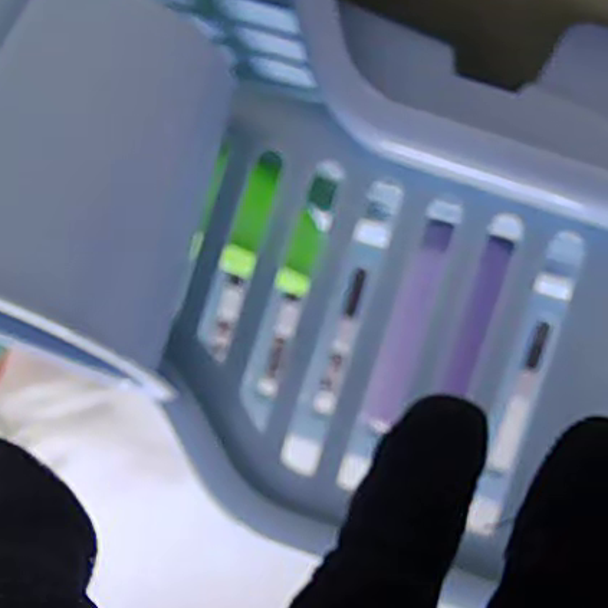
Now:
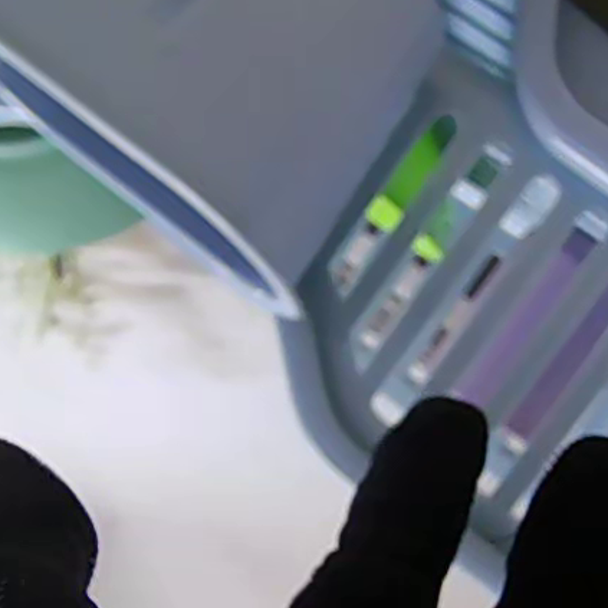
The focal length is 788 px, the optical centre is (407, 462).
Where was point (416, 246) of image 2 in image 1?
[280, 283]
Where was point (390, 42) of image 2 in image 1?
[179, 95]
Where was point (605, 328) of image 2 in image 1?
[493, 306]
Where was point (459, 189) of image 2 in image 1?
[305, 215]
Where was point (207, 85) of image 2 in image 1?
[1, 192]
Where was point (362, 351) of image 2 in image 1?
[261, 403]
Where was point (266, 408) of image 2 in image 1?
hidden
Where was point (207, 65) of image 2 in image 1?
out of view
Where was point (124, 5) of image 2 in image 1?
out of view
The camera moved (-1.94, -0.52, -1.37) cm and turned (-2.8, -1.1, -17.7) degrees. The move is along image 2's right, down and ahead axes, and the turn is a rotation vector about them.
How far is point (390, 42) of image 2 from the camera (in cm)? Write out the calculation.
Same point in image 1: (179, 95)
Lens distortion: small
With the camera's turn undone = (179, 95) rotated by (2.8, 1.1, 17.7) degrees = (320, -2)
Parallax in x = 320 - 390 = -70 px
Pixels from centre = 320 - 407 = -87 px
Depth = (focal length * move right - pixels from centre * move ahead) / parallax = (788 * (-1.94) - (-87) * (-1.37)) / (-70) = (-1528.72 - 119.19) / (-70) = -1647.91 / (-70) = 23.5 cm
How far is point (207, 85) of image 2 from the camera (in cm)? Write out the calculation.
Same point in image 1: (1, 192)
Lens distortion: small
With the camera's turn undone = (1, 192) rotated by (2.8, 1.1, 17.7) degrees = (119, 40)
Parallax in x = 119 - 207 = -88 px
Pixels from centre = 119 - 407 = -288 px
Depth = (focal length * move right - pixels from centre * move ahead) / parallax = (788 * (-1.94) - (-288) * (-1.37)) / (-88) = (-1528.72 - 394.56) / (-88) = -1923.28 / (-88) = 21.9 cm
